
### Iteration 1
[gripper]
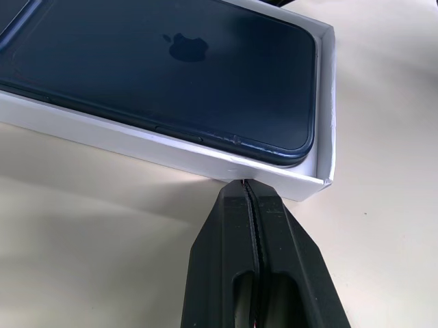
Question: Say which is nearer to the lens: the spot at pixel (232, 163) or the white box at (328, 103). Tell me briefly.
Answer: The closer one is the spot at pixel (232, 163).

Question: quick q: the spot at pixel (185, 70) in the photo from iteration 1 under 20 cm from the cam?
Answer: yes


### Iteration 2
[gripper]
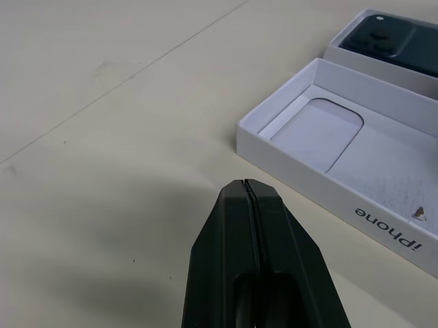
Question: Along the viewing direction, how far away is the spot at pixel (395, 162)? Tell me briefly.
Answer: Close to 15.9 cm.

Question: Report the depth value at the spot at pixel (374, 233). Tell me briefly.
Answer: Maybe 12.9 cm.

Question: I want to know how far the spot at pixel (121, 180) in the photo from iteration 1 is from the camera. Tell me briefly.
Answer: Approximately 10.2 cm.

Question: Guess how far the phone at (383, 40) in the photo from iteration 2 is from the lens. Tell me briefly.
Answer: Depth: 21.3 cm.

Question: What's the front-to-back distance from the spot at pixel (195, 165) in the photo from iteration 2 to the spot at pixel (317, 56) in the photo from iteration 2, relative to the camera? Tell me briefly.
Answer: About 6.9 cm further away.

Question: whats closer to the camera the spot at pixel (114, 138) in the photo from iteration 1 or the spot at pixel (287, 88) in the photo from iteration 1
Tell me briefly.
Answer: The spot at pixel (114, 138) in the photo from iteration 1, by the look of it.

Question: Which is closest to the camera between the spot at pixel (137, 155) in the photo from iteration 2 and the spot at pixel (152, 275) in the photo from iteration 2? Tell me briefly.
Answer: The closer one is the spot at pixel (152, 275) in the photo from iteration 2.

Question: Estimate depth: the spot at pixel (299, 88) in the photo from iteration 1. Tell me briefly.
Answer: The depth is 11.7 cm.

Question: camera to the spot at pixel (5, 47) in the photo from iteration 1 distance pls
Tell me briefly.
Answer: The spot at pixel (5, 47) in the photo from iteration 1 sits about 9.3 cm away.

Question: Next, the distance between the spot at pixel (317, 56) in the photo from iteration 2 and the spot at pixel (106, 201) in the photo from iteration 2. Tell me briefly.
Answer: Just about 19.8 cm.

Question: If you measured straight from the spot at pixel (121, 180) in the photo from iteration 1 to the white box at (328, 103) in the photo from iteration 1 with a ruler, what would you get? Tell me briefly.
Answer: Roughly 9.5 cm in a straight line.

